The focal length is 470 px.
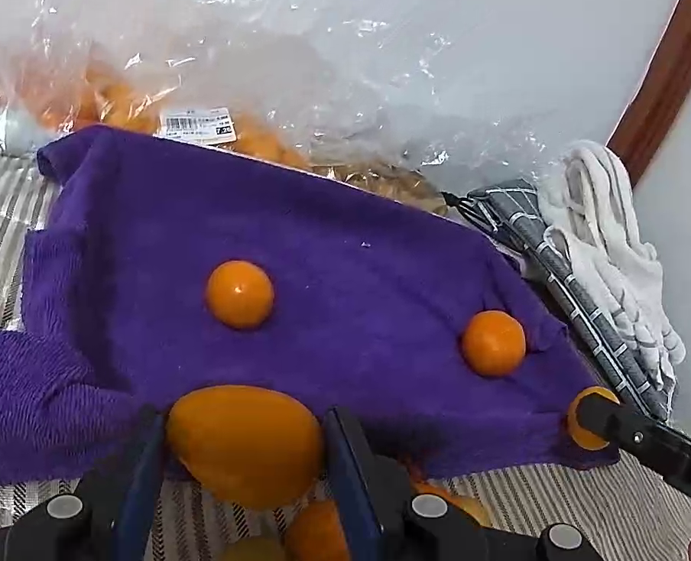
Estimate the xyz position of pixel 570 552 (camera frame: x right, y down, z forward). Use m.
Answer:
(0.043, 0.047, 0.068)

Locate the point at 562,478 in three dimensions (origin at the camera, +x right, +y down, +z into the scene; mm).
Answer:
(145, 121, 259)

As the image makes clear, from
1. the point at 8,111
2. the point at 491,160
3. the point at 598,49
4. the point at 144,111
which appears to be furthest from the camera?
the point at 598,49

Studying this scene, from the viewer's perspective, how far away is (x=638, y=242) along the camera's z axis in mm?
425

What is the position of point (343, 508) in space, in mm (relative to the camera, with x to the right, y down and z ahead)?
(1, 48, 91)

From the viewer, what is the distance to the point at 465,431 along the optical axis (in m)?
0.19

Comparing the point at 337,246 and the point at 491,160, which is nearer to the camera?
the point at 337,246

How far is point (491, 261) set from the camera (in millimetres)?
393

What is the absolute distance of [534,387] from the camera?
309 millimetres

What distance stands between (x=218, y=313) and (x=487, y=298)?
24.2 centimetres

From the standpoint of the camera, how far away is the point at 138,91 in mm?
307

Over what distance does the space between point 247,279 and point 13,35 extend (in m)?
0.25

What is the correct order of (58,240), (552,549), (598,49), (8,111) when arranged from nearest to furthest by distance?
(552,549), (58,240), (8,111), (598,49)

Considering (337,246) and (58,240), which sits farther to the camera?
(337,246)

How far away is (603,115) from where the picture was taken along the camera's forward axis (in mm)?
620

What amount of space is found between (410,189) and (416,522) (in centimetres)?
39.9

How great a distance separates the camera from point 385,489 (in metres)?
0.09

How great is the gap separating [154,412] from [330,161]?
1.023ft

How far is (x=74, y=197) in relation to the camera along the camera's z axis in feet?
0.62

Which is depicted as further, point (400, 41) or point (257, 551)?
point (400, 41)

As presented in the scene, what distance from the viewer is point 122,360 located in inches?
6.81

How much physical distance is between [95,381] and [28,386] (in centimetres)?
2.3

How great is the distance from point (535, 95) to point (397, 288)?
1.310 ft
